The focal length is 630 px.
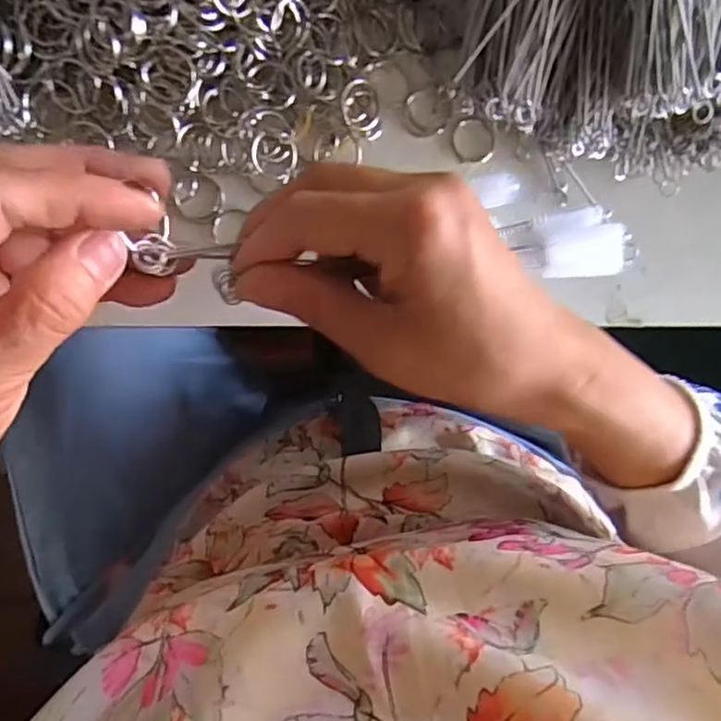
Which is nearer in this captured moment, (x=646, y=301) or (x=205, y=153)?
(x=205, y=153)

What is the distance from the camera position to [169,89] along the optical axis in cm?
30.4

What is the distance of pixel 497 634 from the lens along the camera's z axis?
0.651ft

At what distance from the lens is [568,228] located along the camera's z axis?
28.6 centimetres

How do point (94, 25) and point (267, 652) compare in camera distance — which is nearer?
point (267, 652)

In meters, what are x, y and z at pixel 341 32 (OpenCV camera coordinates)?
(-0.010, -0.167, 0.320)

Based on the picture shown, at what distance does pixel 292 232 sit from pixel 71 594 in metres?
0.304

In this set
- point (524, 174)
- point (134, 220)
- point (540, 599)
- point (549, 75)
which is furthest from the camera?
point (524, 174)

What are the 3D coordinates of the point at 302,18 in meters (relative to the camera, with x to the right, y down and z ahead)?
(-0.028, -0.168, 0.308)

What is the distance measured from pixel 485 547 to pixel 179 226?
8.56 inches

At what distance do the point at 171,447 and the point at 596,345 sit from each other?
0.885 ft

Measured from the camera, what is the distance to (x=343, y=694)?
192 millimetres

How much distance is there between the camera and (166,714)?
0.633ft

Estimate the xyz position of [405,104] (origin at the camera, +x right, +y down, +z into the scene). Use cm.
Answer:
(2.4, -13.8, 33.9)

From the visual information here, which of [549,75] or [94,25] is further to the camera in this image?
[549,75]

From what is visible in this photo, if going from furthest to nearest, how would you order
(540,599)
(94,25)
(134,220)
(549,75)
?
1. (549,75)
2. (94,25)
3. (540,599)
4. (134,220)

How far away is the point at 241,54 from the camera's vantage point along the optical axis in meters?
0.304

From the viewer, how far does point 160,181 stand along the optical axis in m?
0.206

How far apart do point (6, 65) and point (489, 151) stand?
24.2 centimetres

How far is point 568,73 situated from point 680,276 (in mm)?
139

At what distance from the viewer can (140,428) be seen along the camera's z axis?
0.383 m

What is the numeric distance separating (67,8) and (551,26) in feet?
0.743

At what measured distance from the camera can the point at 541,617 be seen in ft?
0.662
